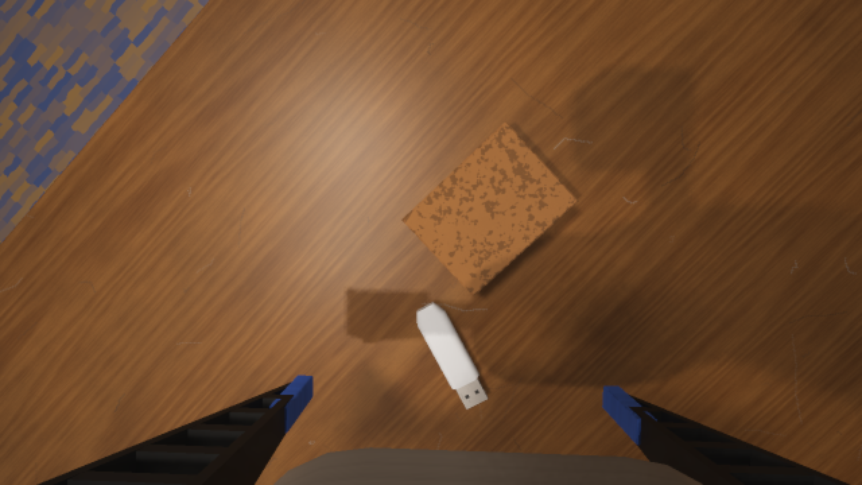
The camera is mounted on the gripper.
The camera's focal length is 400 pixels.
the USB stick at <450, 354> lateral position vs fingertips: 1 mm to the left
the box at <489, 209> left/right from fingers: 15 mm to the right
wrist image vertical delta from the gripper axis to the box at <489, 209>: 68 mm up
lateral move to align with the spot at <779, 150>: 153 mm to the right
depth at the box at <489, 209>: 170 mm
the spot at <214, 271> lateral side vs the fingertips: left
